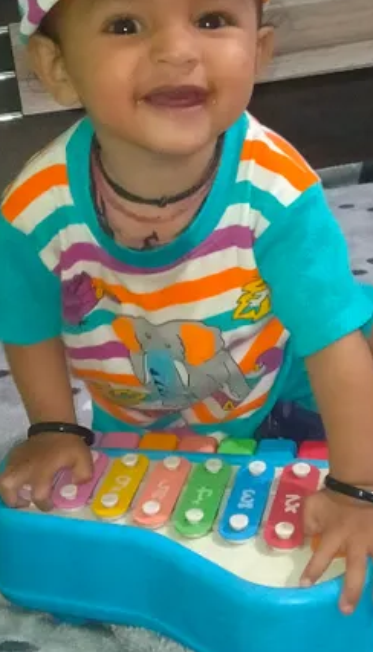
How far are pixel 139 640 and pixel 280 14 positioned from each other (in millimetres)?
1443

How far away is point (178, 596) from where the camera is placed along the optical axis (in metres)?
0.71

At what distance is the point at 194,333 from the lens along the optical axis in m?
0.81

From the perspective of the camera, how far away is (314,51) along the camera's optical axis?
2.00m

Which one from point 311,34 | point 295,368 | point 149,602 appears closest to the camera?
point 149,602

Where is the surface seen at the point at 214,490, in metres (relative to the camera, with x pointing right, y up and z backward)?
(0.02, -0.11, -0.75)

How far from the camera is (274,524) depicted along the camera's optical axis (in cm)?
72

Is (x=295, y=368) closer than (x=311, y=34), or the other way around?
(x=295, y=368)

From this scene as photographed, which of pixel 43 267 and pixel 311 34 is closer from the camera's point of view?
pixel 43 267

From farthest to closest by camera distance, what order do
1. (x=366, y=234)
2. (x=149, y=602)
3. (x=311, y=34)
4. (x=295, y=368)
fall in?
1. (x=311, y=34)
2. (x=366, y=234)
3. (x=295, y=368)
4. (x=149, y=602)

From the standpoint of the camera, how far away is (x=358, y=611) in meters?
0.67

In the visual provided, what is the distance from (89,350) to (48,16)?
0.25 metres

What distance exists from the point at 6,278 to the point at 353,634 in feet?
1.15

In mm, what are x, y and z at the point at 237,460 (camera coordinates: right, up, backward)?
(36, -94, -786)

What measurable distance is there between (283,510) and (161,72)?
29 centimetres

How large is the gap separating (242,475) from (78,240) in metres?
0.20

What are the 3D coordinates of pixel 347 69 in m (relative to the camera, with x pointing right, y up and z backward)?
(0.29, 0.47, -2.03)

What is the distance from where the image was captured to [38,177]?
813mm

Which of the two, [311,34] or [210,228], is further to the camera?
[311,34]

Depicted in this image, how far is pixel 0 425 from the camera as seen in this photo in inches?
43.1

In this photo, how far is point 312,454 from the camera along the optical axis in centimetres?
82

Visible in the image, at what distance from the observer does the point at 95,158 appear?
2.65 ft

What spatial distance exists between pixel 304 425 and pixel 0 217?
0.30 metres
